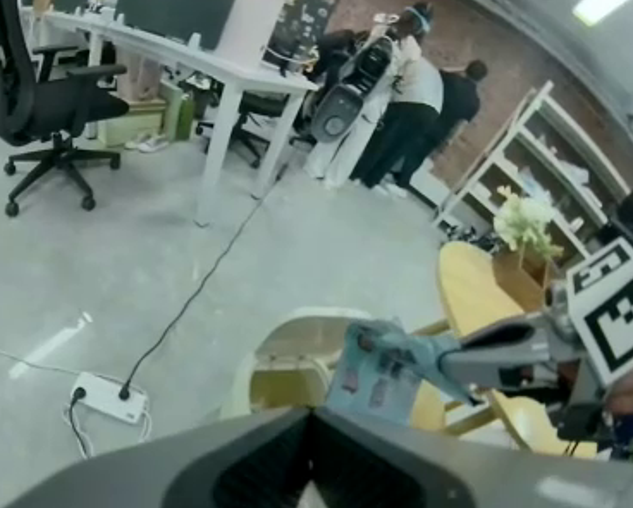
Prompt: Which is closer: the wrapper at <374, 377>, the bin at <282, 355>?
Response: Closer: the wrapper

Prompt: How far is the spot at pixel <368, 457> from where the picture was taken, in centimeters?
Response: Roughly 7cm from the viewpoint.

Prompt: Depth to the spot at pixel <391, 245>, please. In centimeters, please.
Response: That's 207cm.

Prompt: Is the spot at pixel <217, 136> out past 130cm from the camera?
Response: no

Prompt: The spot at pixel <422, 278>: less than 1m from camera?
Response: no

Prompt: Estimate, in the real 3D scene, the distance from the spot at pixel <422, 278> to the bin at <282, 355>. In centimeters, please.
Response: I get 169cm.

